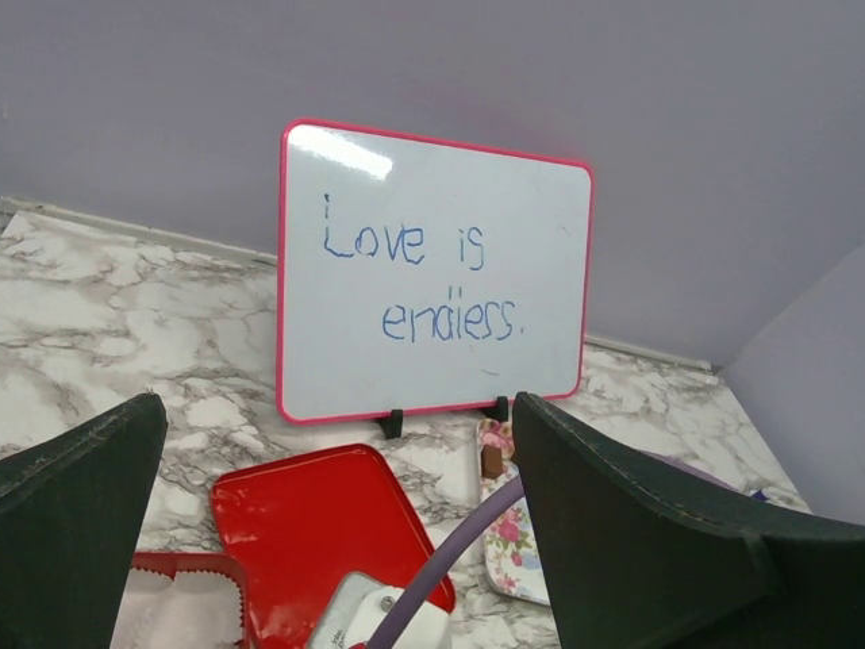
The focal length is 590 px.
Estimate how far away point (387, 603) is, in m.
0.225
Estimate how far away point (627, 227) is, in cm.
82.1
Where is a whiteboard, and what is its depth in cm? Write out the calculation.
Location: (435, 271)
Endpoints: (422, 413), (439, 139)
Apparent span = √((439 − 422)² + (413 − 139)²) = 275 px
Actual span ≈ 29.9 cm
Depth = focal length × actual span ÷ apparent span = 590 × 29.9 ÷ 275 = 64.1 cm
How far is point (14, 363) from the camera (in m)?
0.547
